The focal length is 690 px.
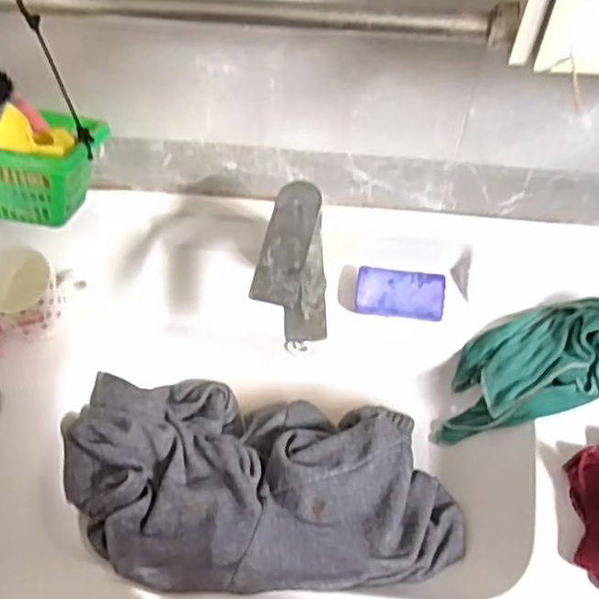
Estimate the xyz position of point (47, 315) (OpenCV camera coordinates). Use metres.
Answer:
(-0.277, 0.022, 0.779)

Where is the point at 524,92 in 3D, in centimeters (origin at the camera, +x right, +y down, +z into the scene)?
(19.8, -17.5, 64.9)

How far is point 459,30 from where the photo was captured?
0.515 m

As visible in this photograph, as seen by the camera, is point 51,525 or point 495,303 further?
point 495,303

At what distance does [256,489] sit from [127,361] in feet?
0.745

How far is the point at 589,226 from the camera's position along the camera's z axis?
0.790 meters

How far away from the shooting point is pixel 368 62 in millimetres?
648

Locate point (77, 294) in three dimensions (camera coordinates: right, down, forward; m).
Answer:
(-0.251, 0.000, 0.806)

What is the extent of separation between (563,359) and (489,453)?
0.132 metres

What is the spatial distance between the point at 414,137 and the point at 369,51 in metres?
0.109

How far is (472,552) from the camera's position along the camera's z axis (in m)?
0.716

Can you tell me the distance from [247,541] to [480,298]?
0.385m

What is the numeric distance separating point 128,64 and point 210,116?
8.5 centimetres

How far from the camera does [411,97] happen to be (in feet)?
2.224

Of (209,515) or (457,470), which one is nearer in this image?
(209,515)

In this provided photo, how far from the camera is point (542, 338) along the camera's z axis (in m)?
0.762

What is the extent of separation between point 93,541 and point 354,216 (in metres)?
0.473

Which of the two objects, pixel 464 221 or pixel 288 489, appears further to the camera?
pixel 464 221

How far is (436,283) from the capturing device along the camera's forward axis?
81.0 cm

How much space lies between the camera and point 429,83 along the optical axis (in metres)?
0.660

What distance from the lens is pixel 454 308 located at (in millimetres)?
824
